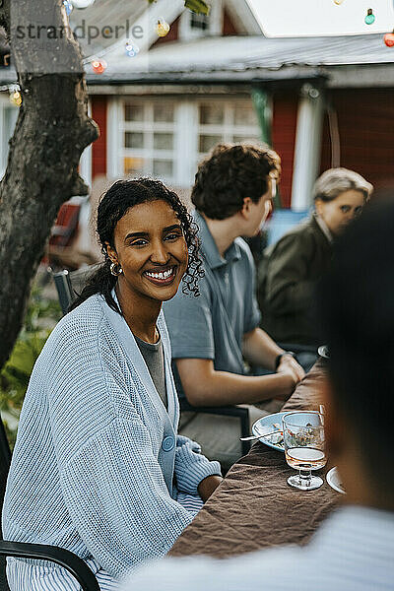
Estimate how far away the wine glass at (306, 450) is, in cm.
174.2
